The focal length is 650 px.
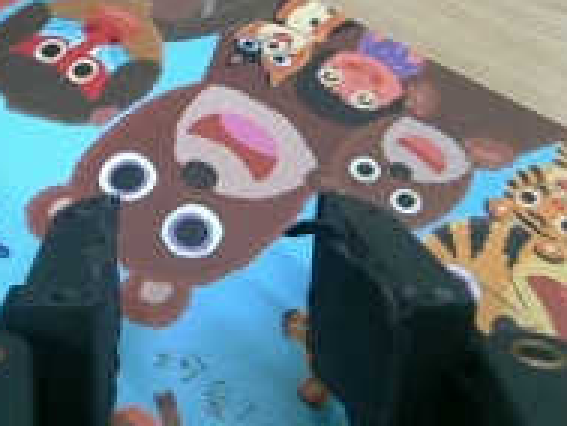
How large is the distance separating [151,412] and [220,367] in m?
0.013

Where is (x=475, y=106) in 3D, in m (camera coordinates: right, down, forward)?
(0.037, -0.021, 0.139)

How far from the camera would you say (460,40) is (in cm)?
18.2

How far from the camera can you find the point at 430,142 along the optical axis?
134 mm

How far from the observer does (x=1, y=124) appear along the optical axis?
13.1 cm

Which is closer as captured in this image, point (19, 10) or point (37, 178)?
point (37, 178)

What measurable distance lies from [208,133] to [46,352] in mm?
73

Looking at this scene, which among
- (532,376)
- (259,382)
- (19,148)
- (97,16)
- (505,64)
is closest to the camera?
(532,376)

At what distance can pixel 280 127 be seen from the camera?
0.440 ft

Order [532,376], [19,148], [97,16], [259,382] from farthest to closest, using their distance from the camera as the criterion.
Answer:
[97,16], [19,148], [259,382], [532,376]

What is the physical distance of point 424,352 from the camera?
0.237ft

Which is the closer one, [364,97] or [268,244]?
[268,244]

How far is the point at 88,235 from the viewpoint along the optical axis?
3.24 inches

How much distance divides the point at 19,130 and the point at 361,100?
7.2 cm

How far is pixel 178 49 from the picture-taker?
0.475ft

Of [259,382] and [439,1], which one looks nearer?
[259,382]

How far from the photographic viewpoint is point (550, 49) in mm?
181

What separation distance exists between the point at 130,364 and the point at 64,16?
89 mm

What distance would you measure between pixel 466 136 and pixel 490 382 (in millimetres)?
75

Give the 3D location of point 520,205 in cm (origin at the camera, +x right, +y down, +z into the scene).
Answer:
(4.2, -0.1, 12.7)

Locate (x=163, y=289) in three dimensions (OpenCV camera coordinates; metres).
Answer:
(-0.021, 0.013, 0.113)

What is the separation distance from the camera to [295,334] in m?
0.110

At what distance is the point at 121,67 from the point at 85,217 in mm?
64
